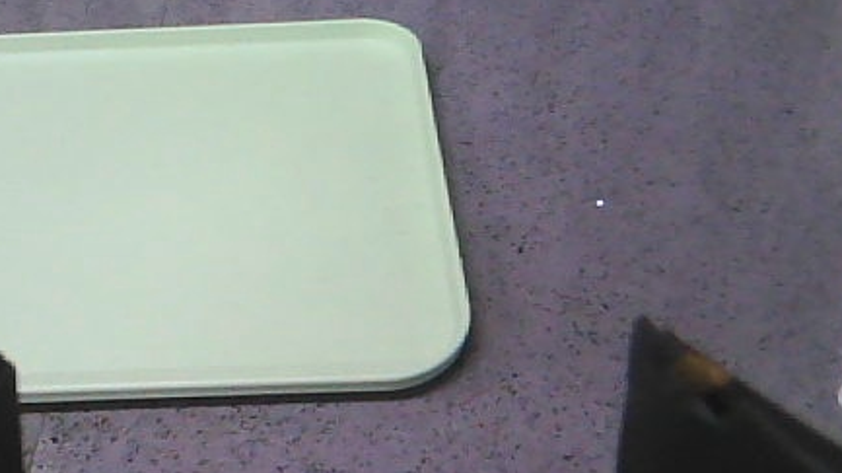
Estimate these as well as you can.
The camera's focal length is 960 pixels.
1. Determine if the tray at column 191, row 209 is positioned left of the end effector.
yes
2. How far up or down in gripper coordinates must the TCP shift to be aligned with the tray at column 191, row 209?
4.2in down
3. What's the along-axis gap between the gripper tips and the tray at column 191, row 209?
12.0in
